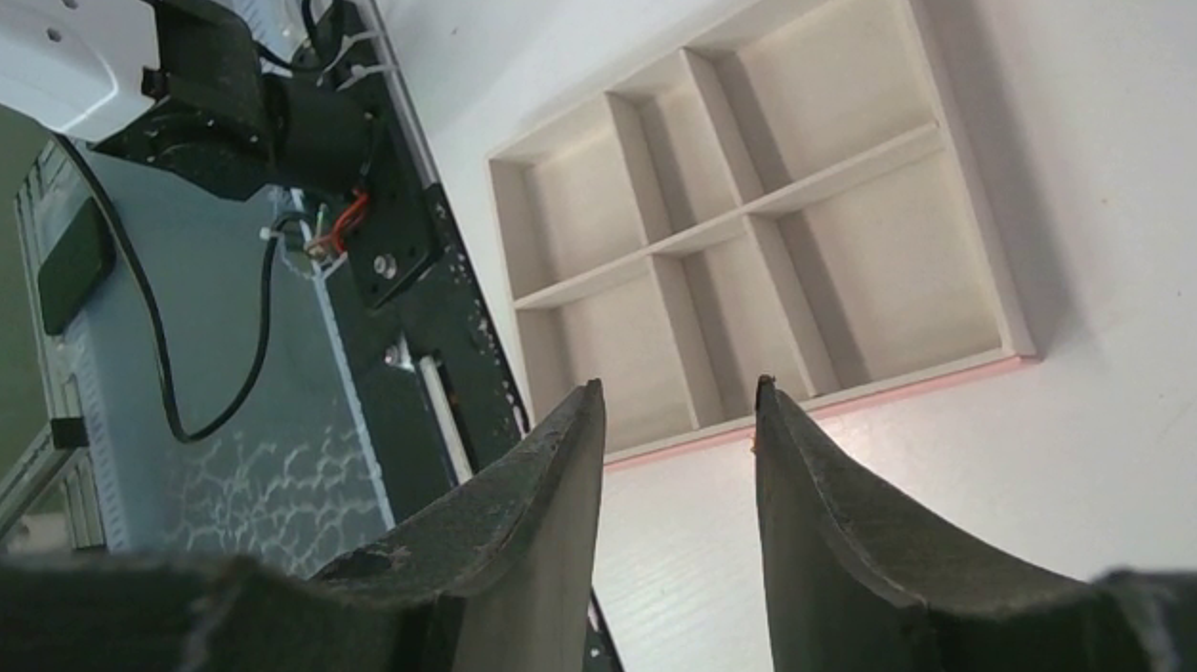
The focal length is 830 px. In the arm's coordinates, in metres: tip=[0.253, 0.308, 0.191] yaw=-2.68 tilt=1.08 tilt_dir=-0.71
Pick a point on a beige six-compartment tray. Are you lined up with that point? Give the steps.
Beige six-compartment tray: pixel (749, 235)
Where the gripper would land if it went straight down: (957, 381)
Error right in the picture ≈ -0.079 m
Error up in the picture ≈ 0.056 m
Picture right, in the arm's axes = (cos(yaw), sin(yaw)) = (cos(-2.68), sin(-2.68)) = (-0.895, -0.445)
Picture up, in the arm's axes = (-sin(yaw), cos(yaw)) = (0.445, -0.895)
Move = error right × picture right + error up × picture up = -0.079 × (-0.895, -0.445) + 0.056 × (0.445, -0.895) = (0.096, -0.015) m
New position = tip + move = (0.253, 0.308) + (0.096, -0.015) = (0.349, 0.293) m
Distance to move = √(0.096² + (-0.015)²) = 0.097 m
Lined up (within 0.02 m)? 0.097 ≥ 0.02, so no
